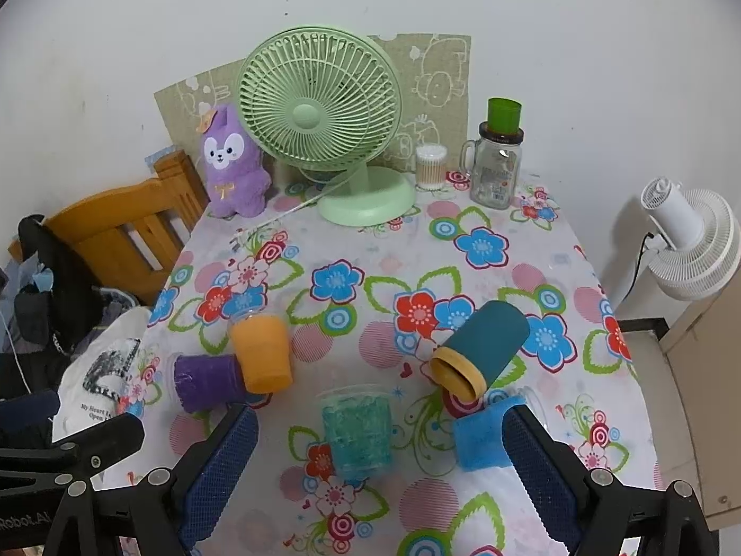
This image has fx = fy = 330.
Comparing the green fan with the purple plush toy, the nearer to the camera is the green fan.
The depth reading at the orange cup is 34 centimetres.
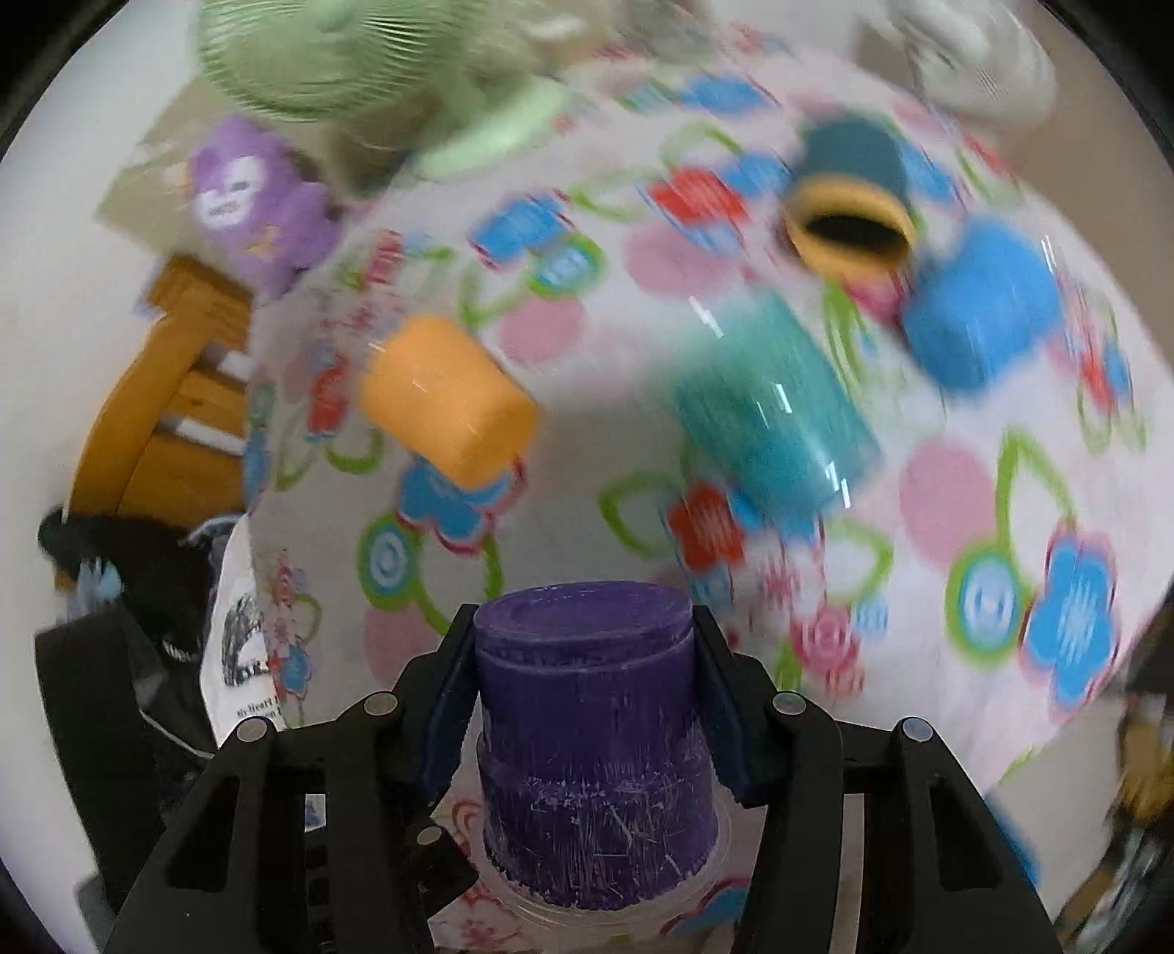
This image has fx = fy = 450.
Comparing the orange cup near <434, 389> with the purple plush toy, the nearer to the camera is the orange cup.
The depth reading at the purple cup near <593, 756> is 8 centimetres.
